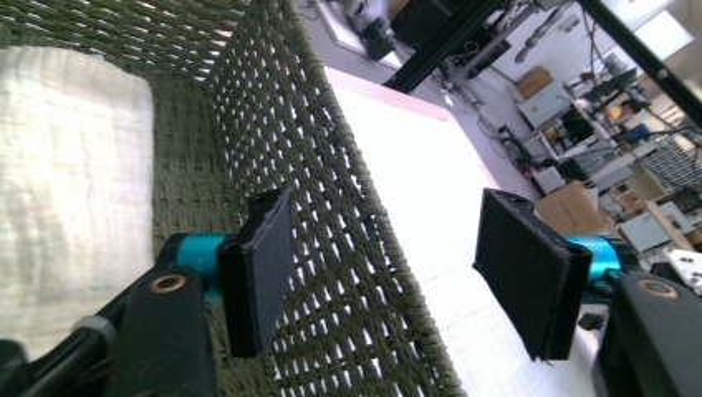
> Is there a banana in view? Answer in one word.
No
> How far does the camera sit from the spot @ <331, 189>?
About 17.8 cm
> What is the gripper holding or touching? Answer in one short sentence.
The gripper isn't holding anything; its jaws are open around the side of a woven basket.
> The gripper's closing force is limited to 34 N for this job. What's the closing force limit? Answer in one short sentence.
The closing force limit is 34 N.
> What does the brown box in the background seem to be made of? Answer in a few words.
Brown cardboard.
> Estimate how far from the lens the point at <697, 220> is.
About 331.6 cm
